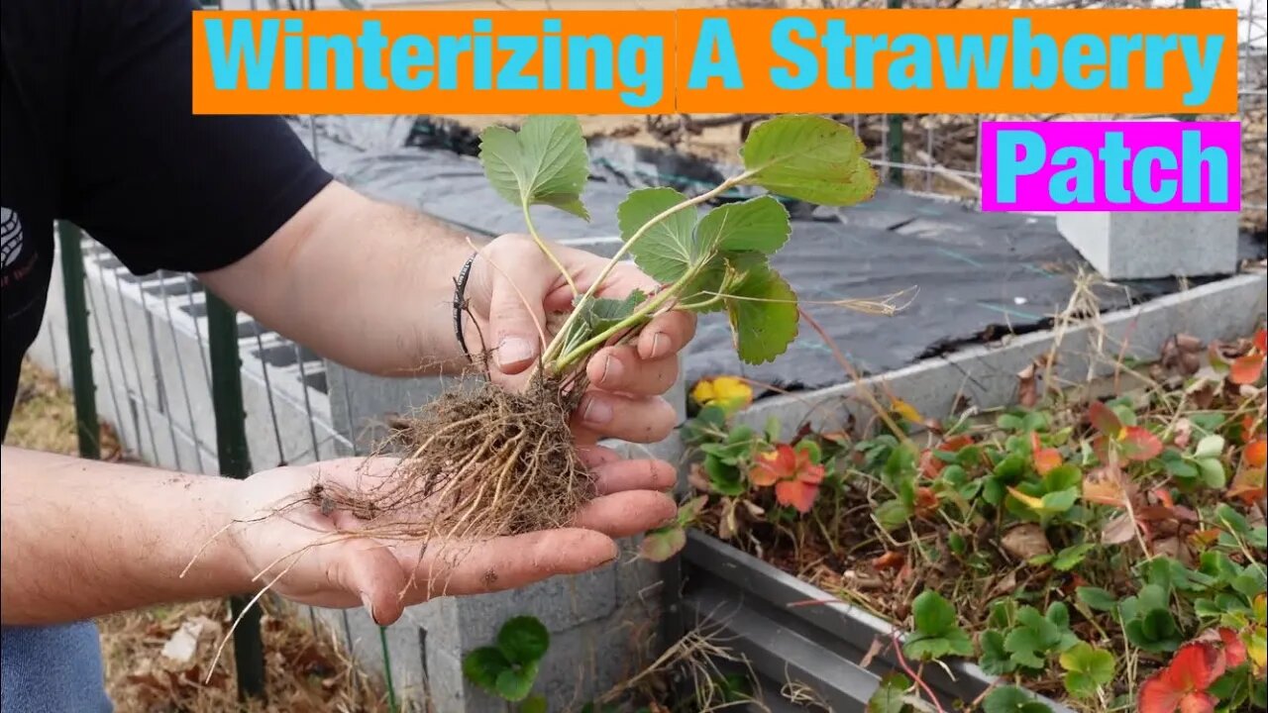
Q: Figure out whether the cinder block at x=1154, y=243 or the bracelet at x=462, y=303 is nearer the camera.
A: The bracelet is closer to the camera.
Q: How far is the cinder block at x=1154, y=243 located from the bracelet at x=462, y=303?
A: It comes to 0.96 m.
